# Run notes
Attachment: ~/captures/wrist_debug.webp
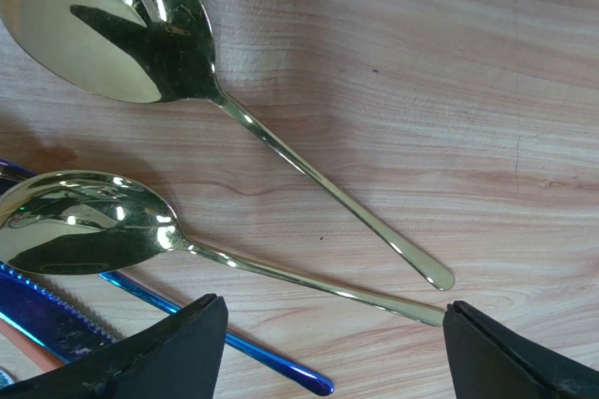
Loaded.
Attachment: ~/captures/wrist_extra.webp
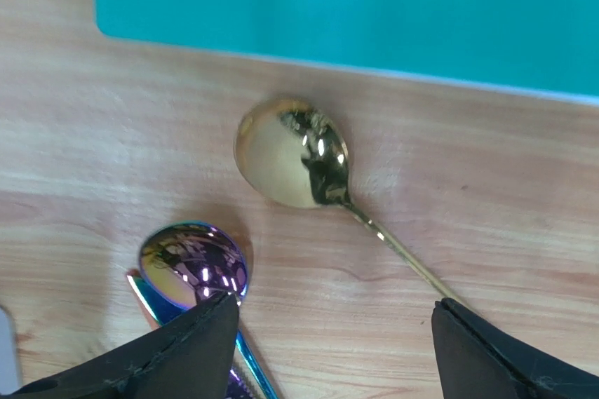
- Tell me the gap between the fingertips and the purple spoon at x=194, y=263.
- Approx. 64 millimeters.
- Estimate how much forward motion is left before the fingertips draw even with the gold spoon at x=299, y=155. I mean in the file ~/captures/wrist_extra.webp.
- Approx. 63 millimeters.
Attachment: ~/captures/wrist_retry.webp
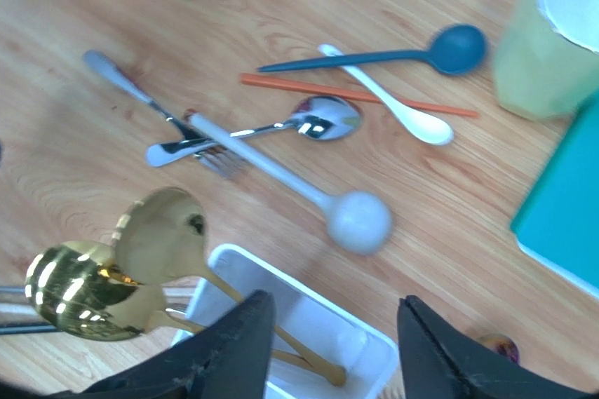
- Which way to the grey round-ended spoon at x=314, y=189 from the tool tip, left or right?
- Left.
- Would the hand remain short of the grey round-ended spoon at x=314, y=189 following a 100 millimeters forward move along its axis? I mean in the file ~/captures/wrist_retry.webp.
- Yes.
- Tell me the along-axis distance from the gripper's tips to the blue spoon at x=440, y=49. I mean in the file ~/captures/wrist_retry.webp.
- Approx. 260 millimeters.
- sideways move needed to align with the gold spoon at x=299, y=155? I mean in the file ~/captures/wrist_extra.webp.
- Left 14 millimeters.
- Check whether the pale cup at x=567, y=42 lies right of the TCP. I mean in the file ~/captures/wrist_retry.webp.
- Yes.
